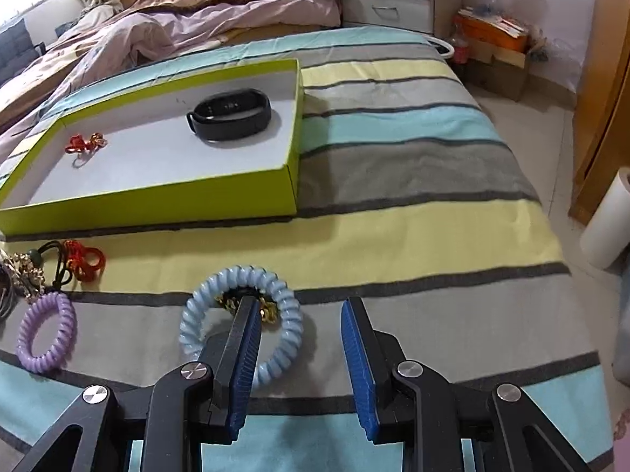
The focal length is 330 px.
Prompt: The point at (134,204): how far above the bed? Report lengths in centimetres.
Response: 2.2

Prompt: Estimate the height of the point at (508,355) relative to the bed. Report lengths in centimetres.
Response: 0.0

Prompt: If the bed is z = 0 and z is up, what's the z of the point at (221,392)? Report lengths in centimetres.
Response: 5.7

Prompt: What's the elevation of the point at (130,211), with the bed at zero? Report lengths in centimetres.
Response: 1.6

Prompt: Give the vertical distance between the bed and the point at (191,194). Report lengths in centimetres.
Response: 2.4

